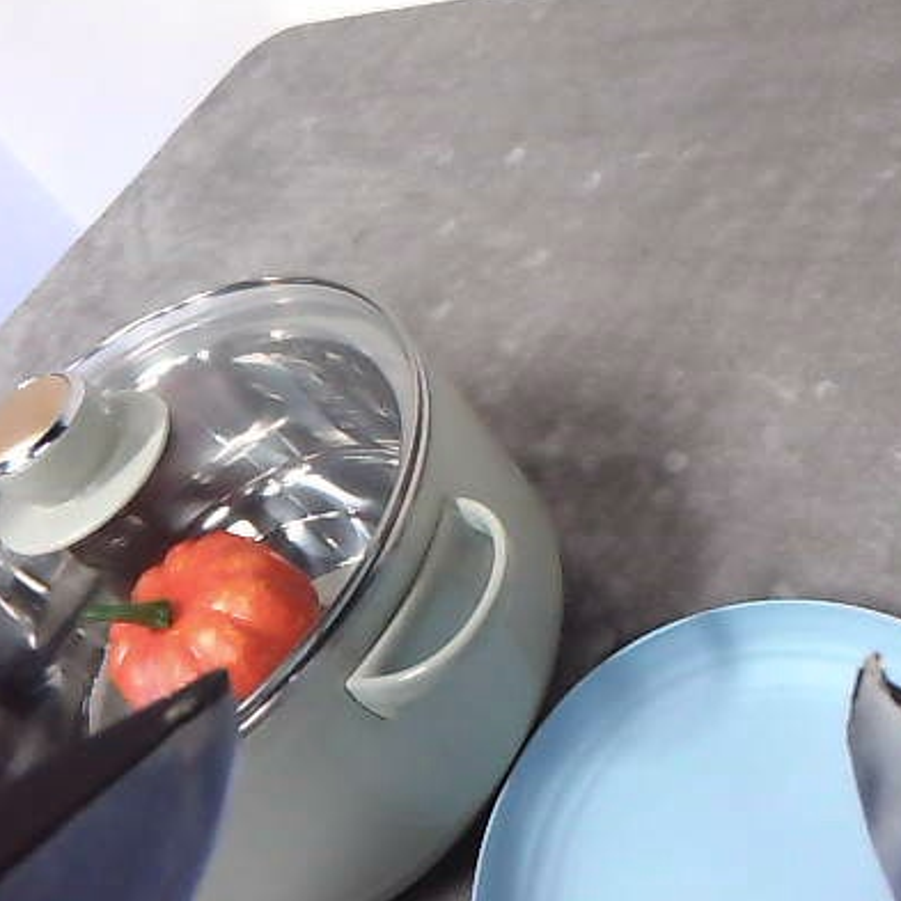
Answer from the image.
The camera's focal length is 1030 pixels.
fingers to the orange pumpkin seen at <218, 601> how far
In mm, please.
The fingertips are 275 millimetres from the orange pumpkin seen at <218, 601>.

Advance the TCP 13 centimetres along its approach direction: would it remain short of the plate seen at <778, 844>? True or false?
True.

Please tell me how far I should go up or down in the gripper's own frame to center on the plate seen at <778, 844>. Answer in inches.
The TCP, moving up or down in gripper coordinates to center on the plate seen at <778, 844>, needs to go 6.4 inches down.

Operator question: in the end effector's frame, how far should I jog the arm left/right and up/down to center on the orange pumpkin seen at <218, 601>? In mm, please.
In the gripper frame, pointing the fingers straight at the orange pumpkin seen at <218, 601> calls for a shift of 120 millimetres to the left and 102 millimetres down.

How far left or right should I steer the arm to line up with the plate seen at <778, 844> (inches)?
About 3.1 inches to the right, I think.

